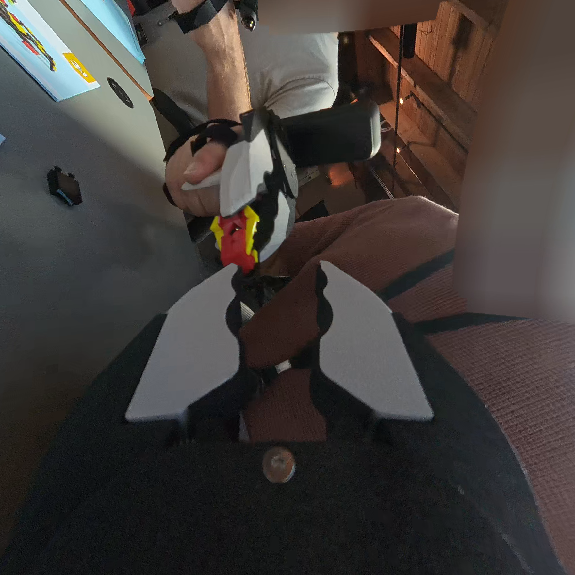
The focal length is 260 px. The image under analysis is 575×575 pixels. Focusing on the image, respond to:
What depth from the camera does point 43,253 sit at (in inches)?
5.36

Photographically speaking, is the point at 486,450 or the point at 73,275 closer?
the point at 486,450

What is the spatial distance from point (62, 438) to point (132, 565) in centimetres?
3.2

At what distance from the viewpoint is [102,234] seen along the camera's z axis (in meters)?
0.181

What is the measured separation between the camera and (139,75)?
40.4 cm

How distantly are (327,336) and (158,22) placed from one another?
0.852 metres

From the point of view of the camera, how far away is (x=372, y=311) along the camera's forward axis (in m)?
0.094

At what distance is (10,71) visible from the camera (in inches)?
6.79

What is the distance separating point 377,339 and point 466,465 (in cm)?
3.5

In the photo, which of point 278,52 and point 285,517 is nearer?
point 285,517

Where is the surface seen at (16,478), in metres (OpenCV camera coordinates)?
(-0.095, 0.067, 0.091)

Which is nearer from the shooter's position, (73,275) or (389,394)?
(389,394)

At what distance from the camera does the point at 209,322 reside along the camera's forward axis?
88mm

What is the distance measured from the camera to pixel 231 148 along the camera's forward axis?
0.166 m

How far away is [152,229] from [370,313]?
22.2 cm

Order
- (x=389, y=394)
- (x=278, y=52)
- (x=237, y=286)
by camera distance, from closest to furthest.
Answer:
1. (x=389, y=394)
2. (x=237, y=286)
3. (x=278, y=52)

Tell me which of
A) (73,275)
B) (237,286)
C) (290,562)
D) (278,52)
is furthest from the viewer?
(278,52)

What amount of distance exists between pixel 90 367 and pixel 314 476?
0.134 metres

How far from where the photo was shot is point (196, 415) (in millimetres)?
64

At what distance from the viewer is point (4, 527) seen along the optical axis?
8.4 cm

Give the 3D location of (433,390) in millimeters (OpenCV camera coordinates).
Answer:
(37, 26, 68)

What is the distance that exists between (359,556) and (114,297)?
6.99 inches

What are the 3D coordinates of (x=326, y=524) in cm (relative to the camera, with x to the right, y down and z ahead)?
(0.6, 3.8, 4.3)
